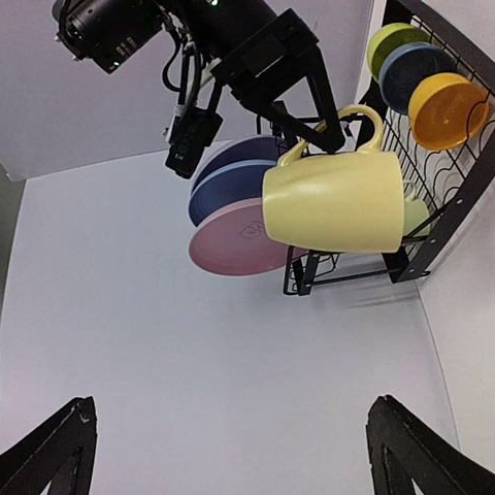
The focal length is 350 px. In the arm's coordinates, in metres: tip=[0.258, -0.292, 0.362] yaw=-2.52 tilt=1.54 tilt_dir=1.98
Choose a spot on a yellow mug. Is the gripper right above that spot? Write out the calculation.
Yellow mug: pixel (335, 201)
Spot straight below the gripper: right of the picture
Offset right in the picture ≈ -0.037 m
Offset up in the picture ≈ -0.159 m
Picture right, in the arm's axes = (cos(yaw), sin(yaw)) = (cos(-2.52), sin(-2.52)) = (-0.813, -0.582)
Picture up, in the arm's axes = (-sin(yaw), cos(yaw)) = (0.582, -0.813)
Move = offset right · picture right + offset up · picture up = -0.037 · (-0.813, -0.582) + (-0.159) · (0.582, -0.813) = (-0.062, 0.151) m
Goal = tip + move = (0.258, -0.292) + (-0.062, 0.151) = (0.196, -0.141) m
Length of the move = √((-0.062)² + 0.151²) = 0.163 m
Lined up (within 0.02 m)? 0.163 ≥ 0.02, so no
